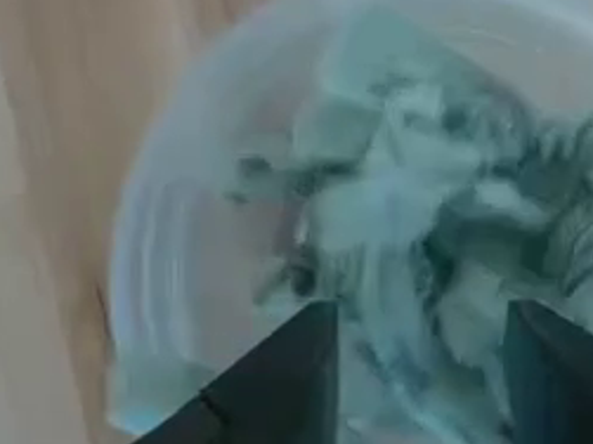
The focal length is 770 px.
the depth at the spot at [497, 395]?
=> 11.8 cm
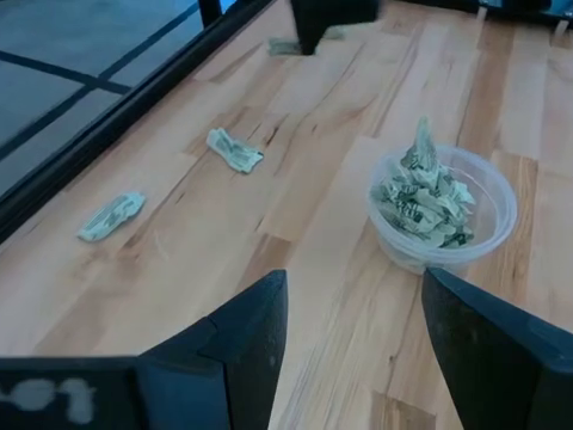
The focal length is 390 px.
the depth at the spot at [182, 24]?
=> 241.3 cm
